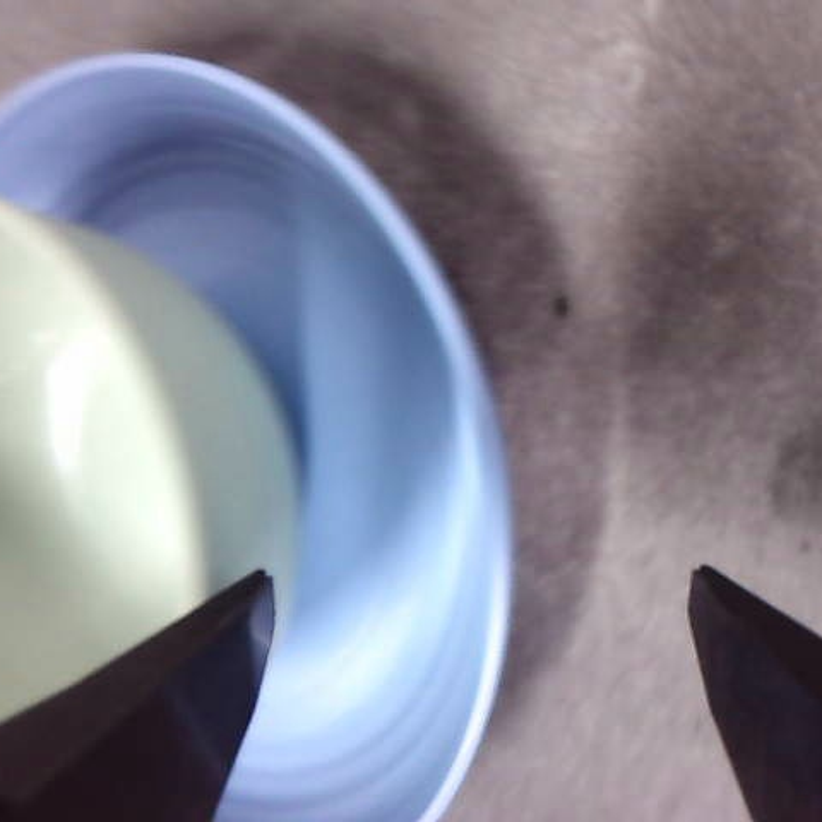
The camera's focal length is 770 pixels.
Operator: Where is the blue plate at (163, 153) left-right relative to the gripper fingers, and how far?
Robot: Left: 7.7 cm
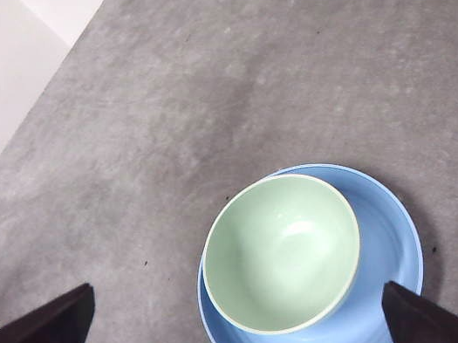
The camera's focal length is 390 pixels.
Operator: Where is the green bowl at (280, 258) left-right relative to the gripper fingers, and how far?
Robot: Right: 3.9 cm
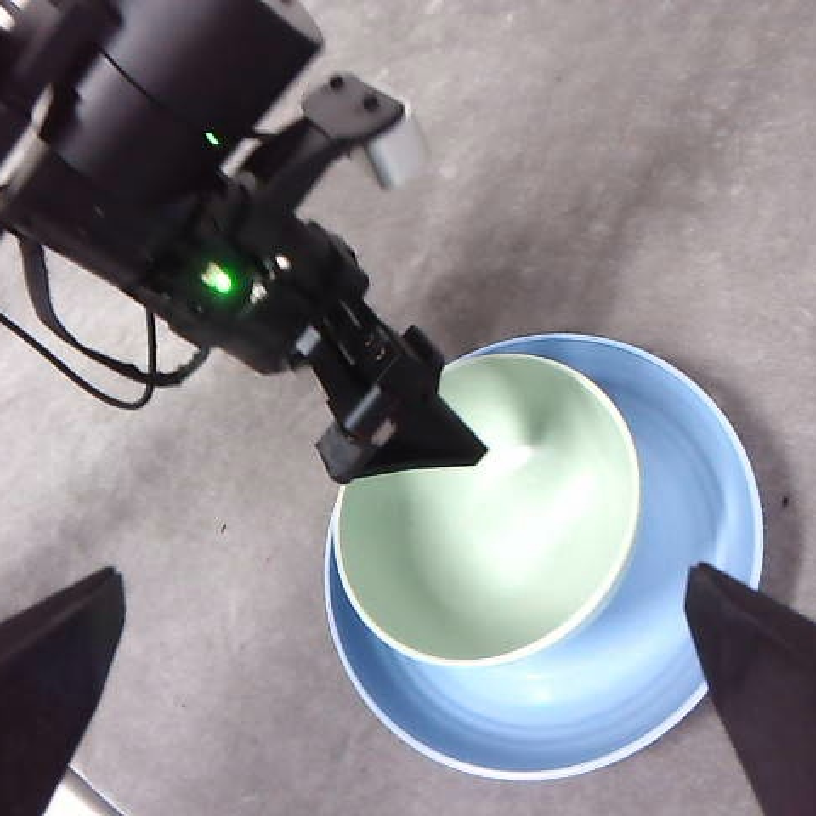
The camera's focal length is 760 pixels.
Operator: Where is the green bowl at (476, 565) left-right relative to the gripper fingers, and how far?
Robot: Right: 3.4 cm
